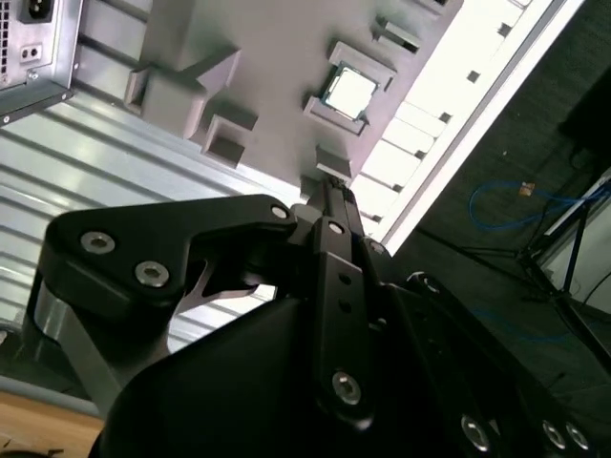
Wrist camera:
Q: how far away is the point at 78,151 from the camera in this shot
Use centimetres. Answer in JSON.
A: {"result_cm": 37.1}
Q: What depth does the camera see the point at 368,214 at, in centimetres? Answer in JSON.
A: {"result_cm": 40.1}
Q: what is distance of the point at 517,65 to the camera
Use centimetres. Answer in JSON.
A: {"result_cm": 31.6}
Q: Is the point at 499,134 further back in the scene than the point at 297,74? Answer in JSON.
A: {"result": true}
